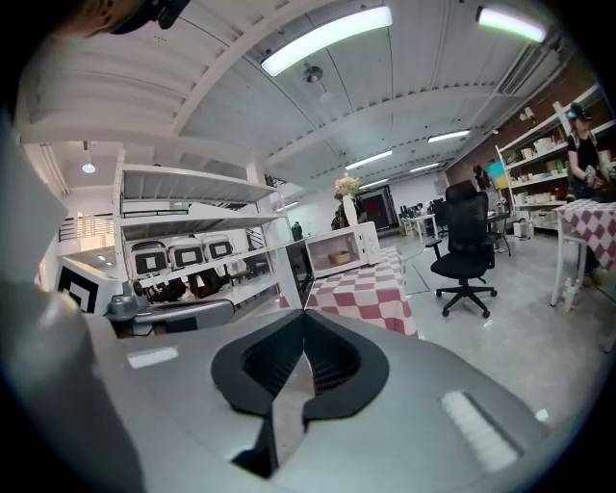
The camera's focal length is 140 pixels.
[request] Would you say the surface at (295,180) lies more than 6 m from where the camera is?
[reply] no
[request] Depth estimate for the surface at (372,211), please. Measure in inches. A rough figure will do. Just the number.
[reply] 195
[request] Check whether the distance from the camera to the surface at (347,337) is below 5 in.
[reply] yes
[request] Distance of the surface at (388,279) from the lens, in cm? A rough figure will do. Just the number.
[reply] 56
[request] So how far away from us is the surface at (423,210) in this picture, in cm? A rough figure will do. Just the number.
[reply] 413
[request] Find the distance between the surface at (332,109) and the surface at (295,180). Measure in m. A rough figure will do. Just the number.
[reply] 2.30
